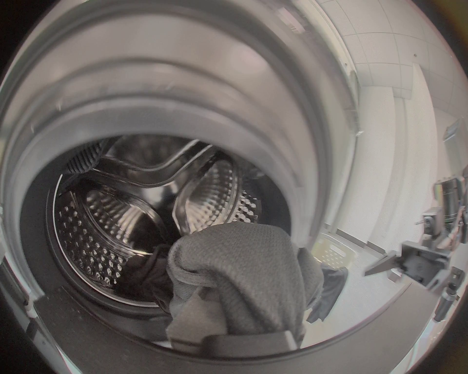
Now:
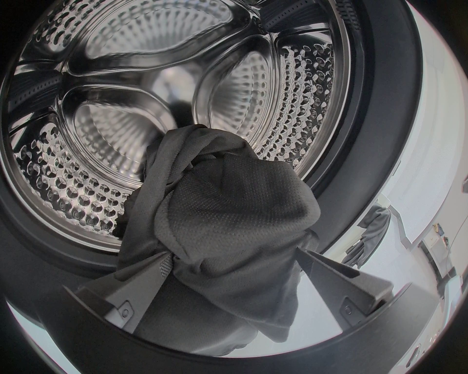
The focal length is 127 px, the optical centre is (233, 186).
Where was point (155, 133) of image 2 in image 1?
[147, 222]
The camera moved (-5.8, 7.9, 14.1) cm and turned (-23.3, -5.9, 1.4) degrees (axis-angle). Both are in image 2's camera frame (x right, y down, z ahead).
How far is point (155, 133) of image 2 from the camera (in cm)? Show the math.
Match in image 1: (147, 222)
Lens distortion: too large to triangulate
Estimated depth ≈ 22.2 cm
